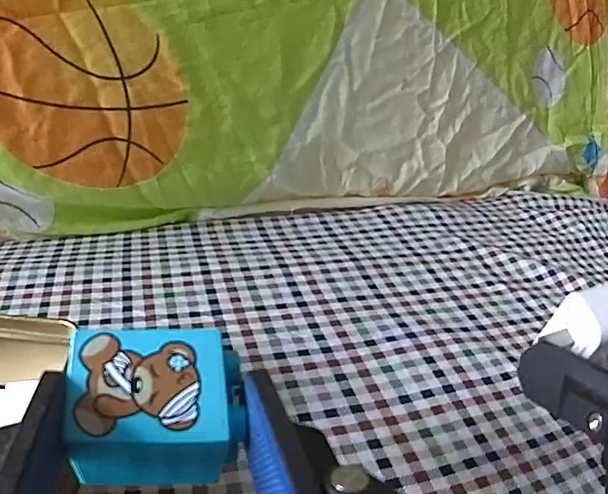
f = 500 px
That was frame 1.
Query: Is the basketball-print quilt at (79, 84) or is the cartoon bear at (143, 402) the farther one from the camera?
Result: the basketball-print quilt
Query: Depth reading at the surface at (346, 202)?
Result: roughly 46.0 centimeters
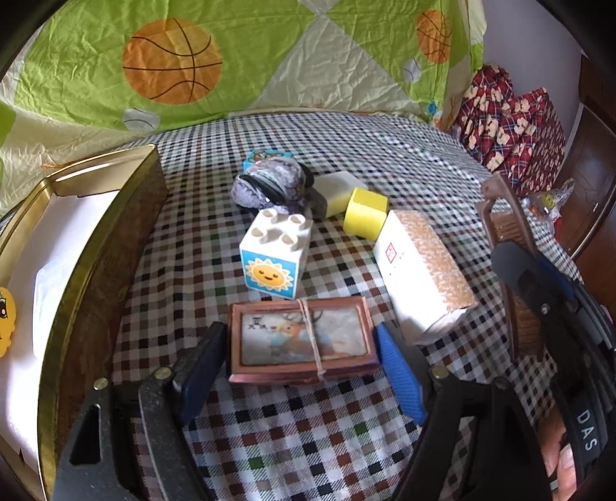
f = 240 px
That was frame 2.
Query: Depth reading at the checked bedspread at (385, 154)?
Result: roughly 30.0 centimeters
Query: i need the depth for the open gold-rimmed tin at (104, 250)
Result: roughly 10.1 centimeters
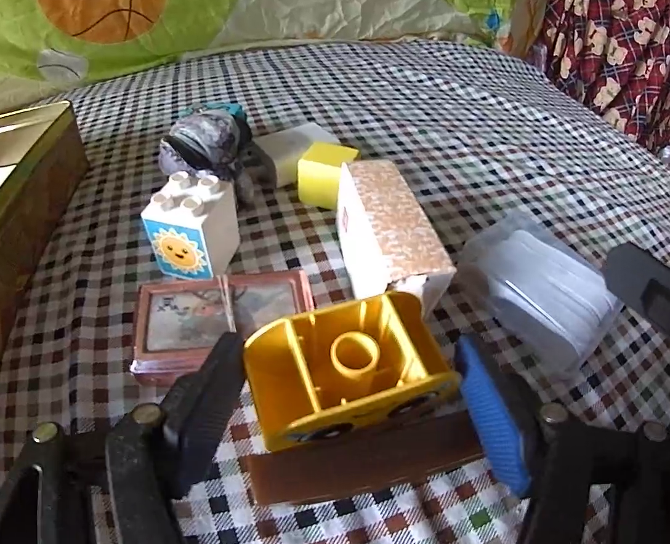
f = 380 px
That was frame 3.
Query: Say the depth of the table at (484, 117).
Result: roughly 32.4 centimeters
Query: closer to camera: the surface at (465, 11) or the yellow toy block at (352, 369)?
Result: the yellow toy block at (352, 369)
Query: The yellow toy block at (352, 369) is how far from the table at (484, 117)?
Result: roughly 31.5 centimeters
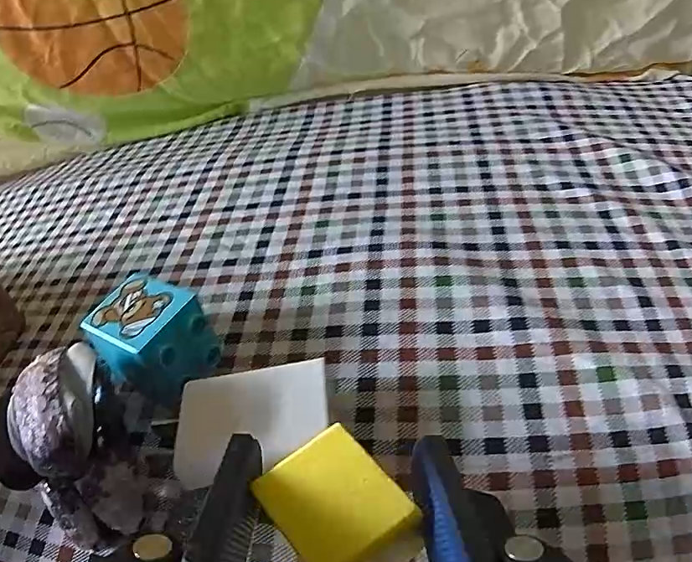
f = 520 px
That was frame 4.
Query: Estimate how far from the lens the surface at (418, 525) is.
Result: roughly 9.2 centimeters
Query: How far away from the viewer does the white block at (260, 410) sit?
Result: roughly 14.6 centimeters
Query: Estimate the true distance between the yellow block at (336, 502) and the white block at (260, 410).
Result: roughly 5.6 centimeters
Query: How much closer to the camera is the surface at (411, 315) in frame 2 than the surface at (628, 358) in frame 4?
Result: 3.8 centimeters
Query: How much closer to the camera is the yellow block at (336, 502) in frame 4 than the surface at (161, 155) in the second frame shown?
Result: 16.1 centimeters
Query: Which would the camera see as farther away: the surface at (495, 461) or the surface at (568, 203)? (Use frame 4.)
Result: the surface at (568, 203)
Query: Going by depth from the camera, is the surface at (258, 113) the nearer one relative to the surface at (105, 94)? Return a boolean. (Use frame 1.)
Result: false
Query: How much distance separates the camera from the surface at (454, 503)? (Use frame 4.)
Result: roughly 8.7 centimeters
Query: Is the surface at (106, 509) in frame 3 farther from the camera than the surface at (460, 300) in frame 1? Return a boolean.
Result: false
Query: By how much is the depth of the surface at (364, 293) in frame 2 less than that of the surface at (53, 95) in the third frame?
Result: 18.4 centimeters
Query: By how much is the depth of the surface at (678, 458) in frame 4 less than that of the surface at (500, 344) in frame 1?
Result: 17.0 centimeters
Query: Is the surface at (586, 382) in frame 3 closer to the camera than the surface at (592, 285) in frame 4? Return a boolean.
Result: true
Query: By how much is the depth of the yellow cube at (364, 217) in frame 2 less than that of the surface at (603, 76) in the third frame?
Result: 39.8 centimeters
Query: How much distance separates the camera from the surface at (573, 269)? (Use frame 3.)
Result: roughly 15.9 centimeters
